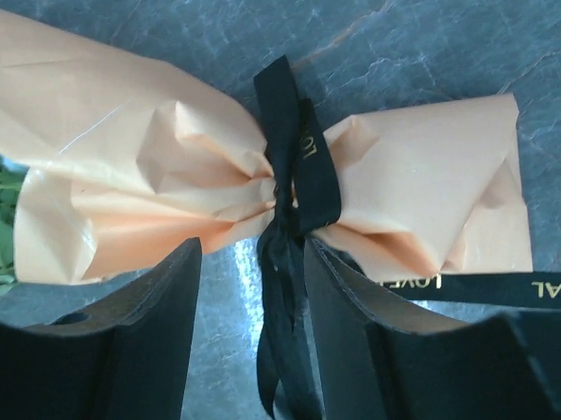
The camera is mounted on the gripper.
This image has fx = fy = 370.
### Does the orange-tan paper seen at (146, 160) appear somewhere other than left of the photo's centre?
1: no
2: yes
1

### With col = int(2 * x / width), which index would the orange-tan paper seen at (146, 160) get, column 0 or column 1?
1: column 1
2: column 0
2

